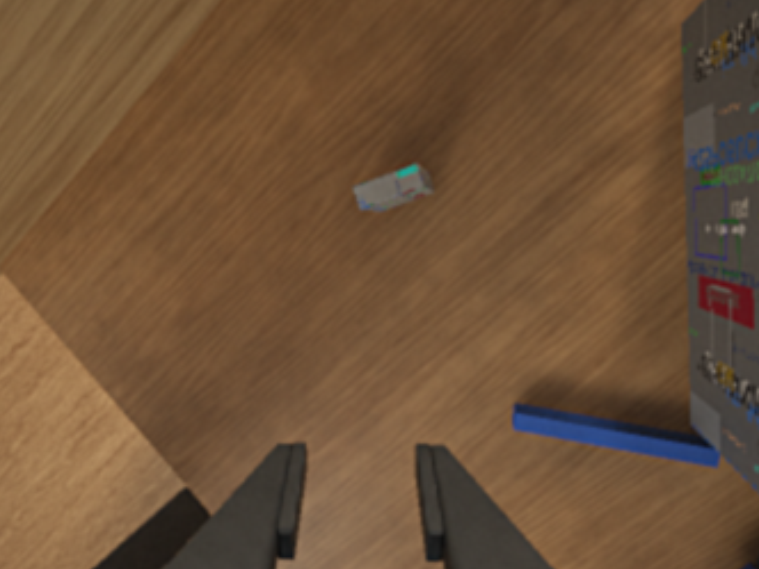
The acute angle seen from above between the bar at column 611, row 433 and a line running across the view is 7°.
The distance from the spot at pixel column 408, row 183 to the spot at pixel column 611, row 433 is 20.9 cm.
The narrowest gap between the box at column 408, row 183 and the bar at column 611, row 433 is 15.9 cm.
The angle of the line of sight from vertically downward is 12°.
